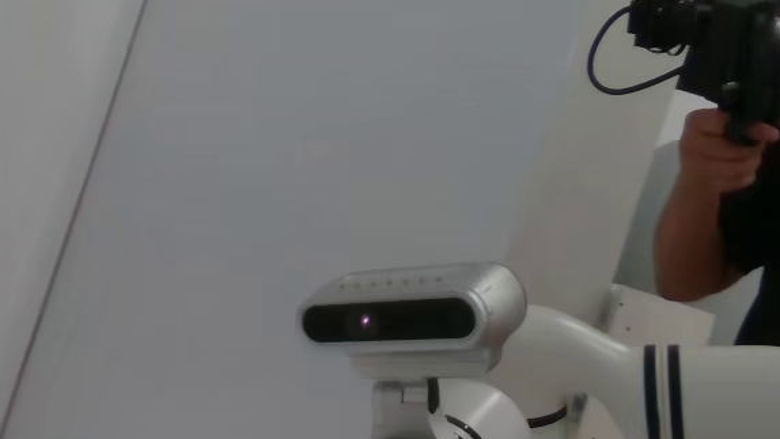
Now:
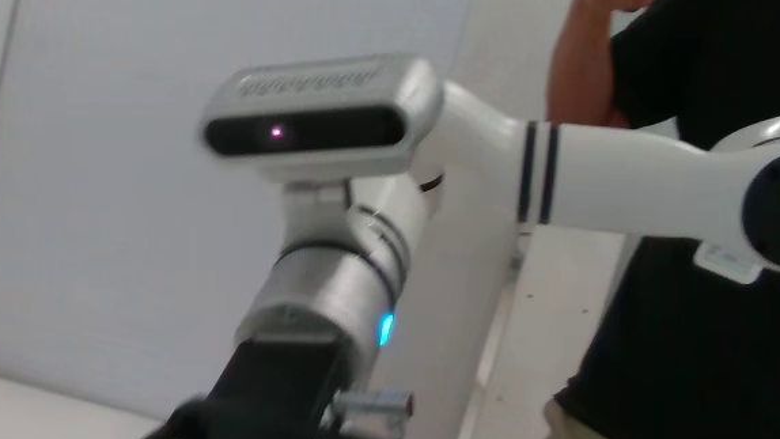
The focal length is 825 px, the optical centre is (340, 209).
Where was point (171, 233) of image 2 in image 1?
[234, 348]
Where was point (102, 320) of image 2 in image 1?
[158, 435]
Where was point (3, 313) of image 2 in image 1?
[60, 423]
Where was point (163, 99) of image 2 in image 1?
[236, 215]
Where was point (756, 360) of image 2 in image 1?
out of view
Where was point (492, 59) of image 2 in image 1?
[554, 193]
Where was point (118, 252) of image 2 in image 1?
[180, 365]
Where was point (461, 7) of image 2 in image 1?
[535, 137]
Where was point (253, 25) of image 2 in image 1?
[329, 146]
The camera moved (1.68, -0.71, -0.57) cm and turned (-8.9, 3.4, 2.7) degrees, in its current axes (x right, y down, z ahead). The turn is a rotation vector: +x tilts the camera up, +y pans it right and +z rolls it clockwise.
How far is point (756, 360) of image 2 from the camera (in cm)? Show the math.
In image 1: out of view, so can't triangulate
Depth by eye ≈ 77.8 cm
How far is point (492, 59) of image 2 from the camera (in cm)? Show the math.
In image 1: (554, 193)
Lens distortion: small
With the camera's turn undone = (554, 193) rotated by (8.9, -3.4, -2.7) degrees = (501, 55)
Disparity in x = 501 - 492 = 9 px, too small to triangulate
Depth by eye ≈ 174.9 cm
